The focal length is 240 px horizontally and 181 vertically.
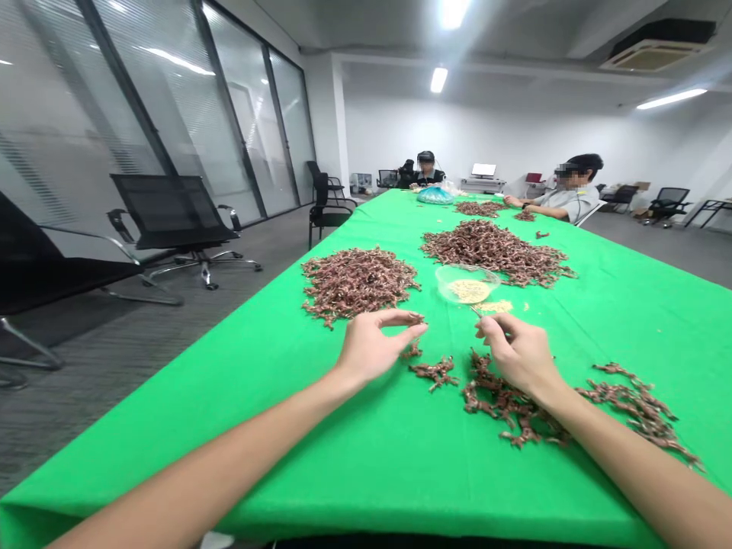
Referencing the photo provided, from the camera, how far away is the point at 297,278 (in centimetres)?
59.9

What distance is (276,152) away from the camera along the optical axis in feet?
19.587

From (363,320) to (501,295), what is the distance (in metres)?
0.383

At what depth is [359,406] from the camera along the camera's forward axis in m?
0.296

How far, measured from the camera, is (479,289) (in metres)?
0.498

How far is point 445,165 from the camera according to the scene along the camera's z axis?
5832 mm

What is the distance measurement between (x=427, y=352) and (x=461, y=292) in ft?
0.712

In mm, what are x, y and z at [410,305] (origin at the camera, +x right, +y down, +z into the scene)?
(94, 87, 495)

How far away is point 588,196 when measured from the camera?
4.556 ft

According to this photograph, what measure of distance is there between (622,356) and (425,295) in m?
0.369

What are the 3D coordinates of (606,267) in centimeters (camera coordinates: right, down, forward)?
(75.5, -3.1, 62.7)

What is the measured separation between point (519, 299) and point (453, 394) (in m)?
0.336

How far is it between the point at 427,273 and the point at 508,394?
393mm

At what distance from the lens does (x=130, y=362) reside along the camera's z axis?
52.31 inches

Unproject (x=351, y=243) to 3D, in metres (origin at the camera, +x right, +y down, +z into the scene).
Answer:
(-0.044, -0.142, 0.863)

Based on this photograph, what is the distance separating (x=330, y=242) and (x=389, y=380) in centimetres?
66.2

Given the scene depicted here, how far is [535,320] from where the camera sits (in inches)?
16.50

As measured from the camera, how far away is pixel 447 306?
0.483 metres
